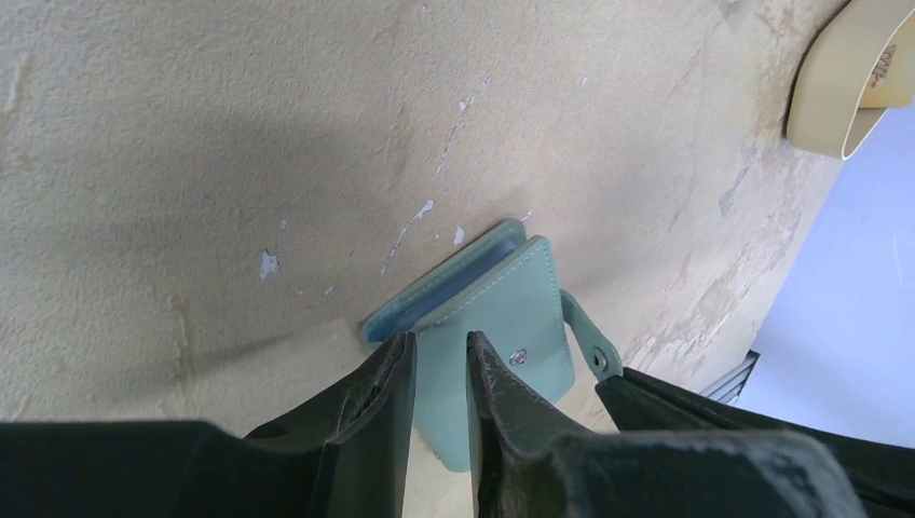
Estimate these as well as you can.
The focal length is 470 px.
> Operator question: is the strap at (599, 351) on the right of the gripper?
Yep.
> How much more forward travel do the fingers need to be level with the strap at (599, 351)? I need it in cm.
About 1.8 cm.
